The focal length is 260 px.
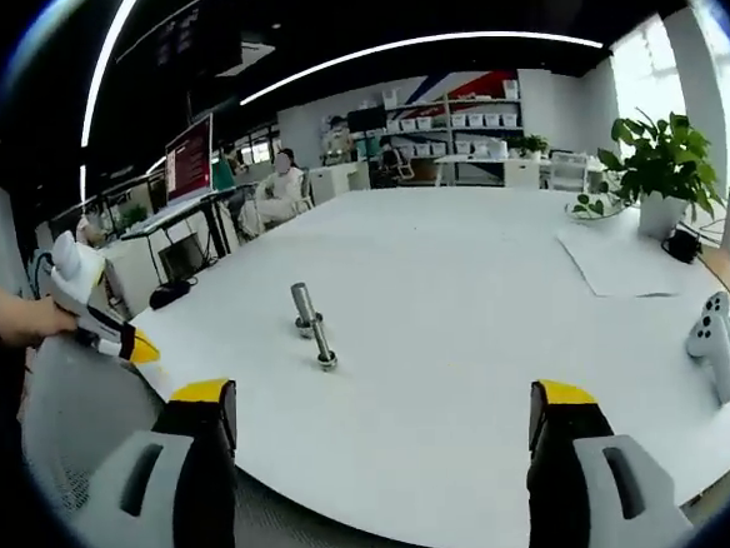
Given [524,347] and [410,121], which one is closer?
[524,347]

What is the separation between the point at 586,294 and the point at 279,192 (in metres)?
2.717

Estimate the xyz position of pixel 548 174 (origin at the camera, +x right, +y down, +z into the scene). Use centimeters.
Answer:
(205.0, -110.8, 229.5)

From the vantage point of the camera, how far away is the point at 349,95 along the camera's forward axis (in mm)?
4764

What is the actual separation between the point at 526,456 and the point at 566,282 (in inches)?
11.81

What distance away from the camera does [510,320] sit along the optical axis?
0.936 ft

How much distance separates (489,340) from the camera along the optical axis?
0.265m

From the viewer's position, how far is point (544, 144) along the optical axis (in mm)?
2412

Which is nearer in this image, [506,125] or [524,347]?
[524,347]

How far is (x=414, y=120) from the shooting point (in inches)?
185.58

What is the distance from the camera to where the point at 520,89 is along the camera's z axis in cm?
337.2

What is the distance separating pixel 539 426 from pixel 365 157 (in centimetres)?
445.0

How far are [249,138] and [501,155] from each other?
199.26 inches

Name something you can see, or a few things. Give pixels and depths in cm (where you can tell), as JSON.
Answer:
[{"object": "stud", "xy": [303, 309], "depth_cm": 30.8}, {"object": "bolt", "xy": [323, 343], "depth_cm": 27.2}, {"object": "potted plant", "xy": [659, 169]}, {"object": "white controller", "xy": [710, 335]}]

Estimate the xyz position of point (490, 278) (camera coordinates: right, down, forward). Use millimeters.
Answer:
(195, 7, 380)

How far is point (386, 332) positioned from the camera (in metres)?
0.311

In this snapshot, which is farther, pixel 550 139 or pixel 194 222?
pixel 550 139

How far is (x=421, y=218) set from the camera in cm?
70.7
